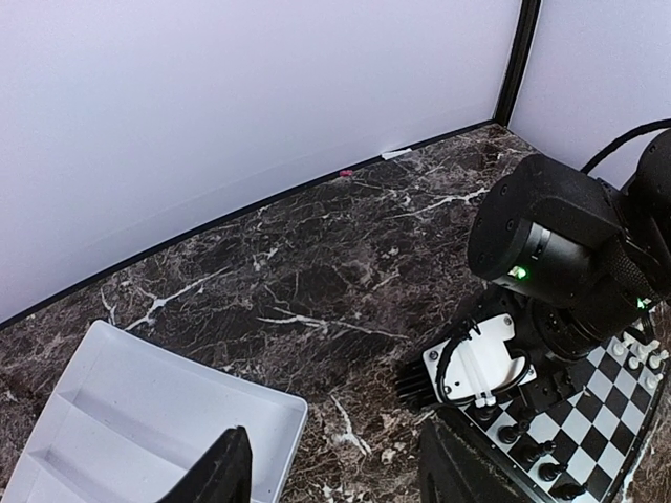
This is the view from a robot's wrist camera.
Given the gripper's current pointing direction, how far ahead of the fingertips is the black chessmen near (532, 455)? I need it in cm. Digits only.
10.4
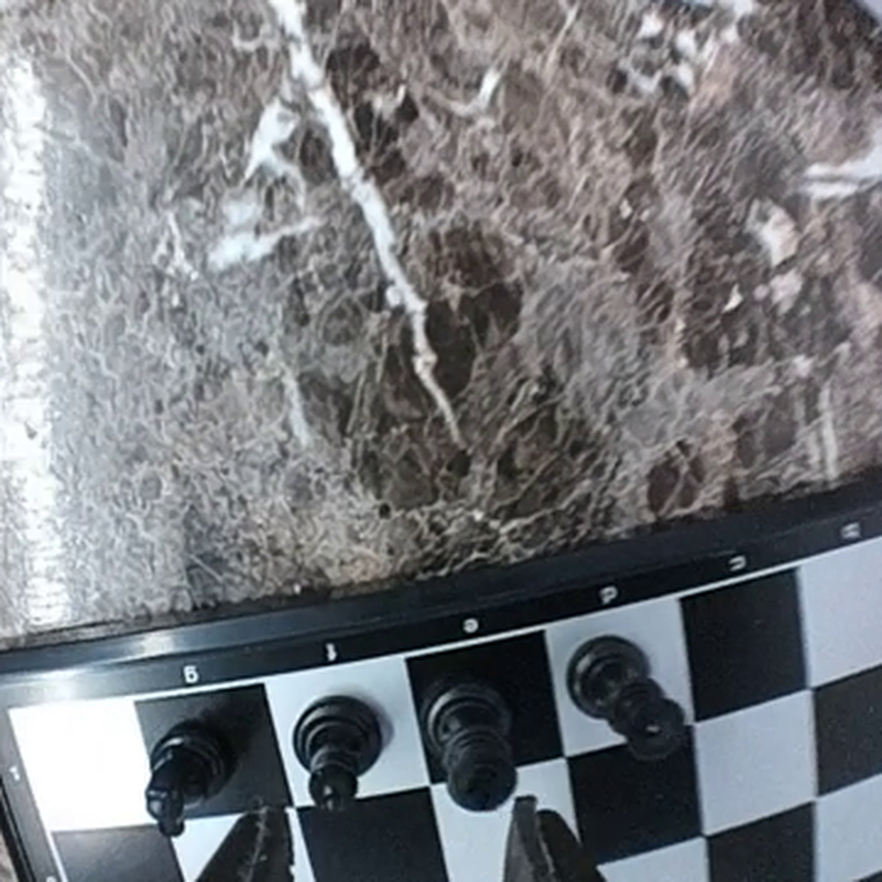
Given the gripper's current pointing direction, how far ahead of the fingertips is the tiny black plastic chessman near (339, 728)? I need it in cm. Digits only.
6.4
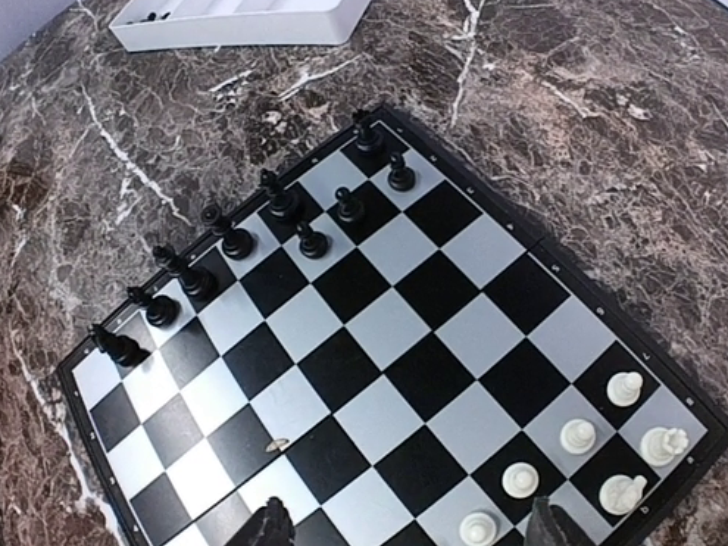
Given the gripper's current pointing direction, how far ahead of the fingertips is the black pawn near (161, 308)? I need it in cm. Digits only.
16.9
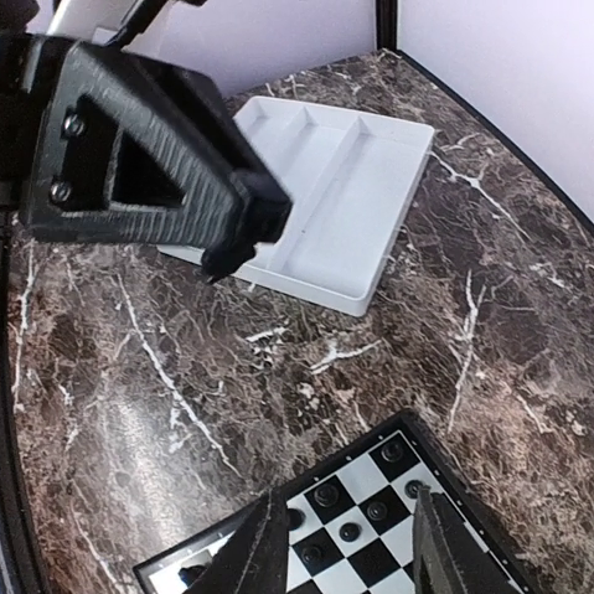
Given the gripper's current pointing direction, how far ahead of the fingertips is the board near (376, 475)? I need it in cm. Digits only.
16.7
